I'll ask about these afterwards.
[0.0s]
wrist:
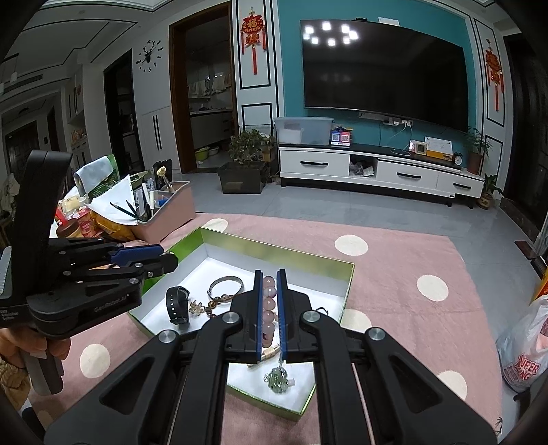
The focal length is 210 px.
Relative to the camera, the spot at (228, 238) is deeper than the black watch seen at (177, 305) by 11 centimeters.
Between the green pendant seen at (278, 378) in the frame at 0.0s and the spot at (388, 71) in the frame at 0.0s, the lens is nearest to the green pendant seen at (278, 378) in the frame at 0.0s.
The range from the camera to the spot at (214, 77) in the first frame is 331 centimeters.
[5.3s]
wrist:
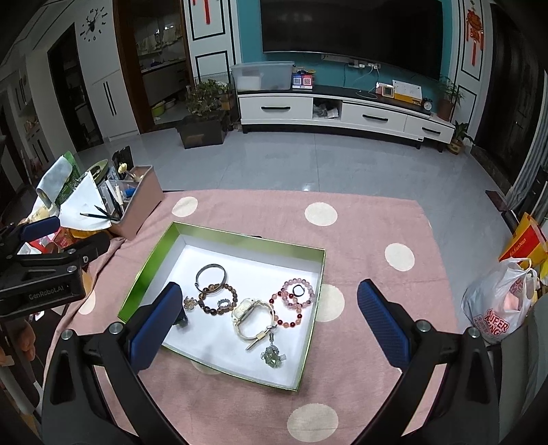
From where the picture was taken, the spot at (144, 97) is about 195 centimeters away.
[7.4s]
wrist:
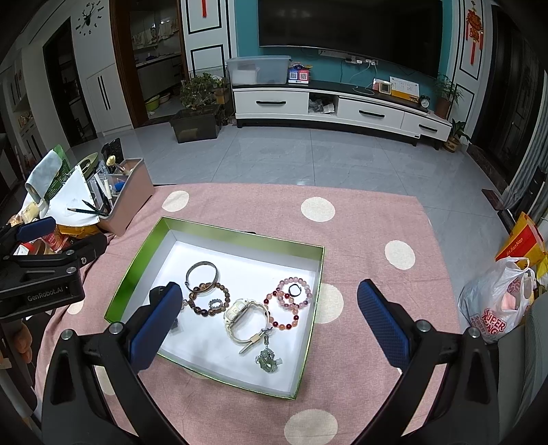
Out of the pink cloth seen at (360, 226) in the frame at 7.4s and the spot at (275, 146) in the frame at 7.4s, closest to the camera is the pink cloth seen at (360, 226) in the frame at 7.4s.
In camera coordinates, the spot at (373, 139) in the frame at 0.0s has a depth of 171 centimeters.
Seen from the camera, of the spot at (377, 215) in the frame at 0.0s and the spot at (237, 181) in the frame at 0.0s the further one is the spot at (237, 181) in the frame at 0.0s.
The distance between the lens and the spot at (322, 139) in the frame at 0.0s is 162 centimeters.
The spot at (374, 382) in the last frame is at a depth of 21 centimeters.
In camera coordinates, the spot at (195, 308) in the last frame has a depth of 29 centimeters.
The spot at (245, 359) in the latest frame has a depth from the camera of 25 centimeters.
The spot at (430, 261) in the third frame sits 34 centimeters from the camera.
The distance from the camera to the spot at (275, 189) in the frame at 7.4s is 48 centimeters.
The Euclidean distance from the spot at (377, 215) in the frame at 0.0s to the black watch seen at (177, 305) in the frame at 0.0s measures 147 centimeters.
